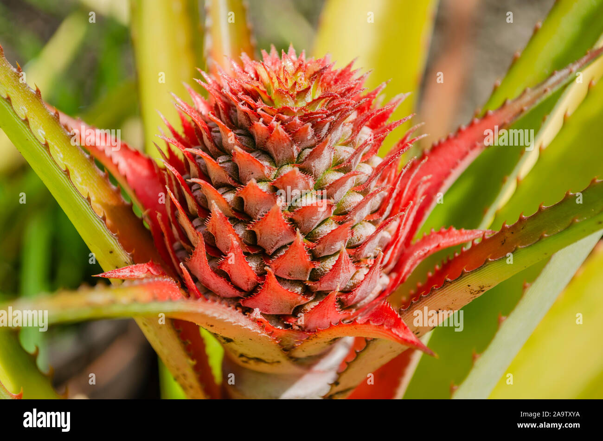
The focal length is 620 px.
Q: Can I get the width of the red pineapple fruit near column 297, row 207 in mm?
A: Approx. 131mm
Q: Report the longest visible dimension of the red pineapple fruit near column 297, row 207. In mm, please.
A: Approx. 221mm
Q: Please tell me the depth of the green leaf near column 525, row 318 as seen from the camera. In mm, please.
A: Approx. 291mm
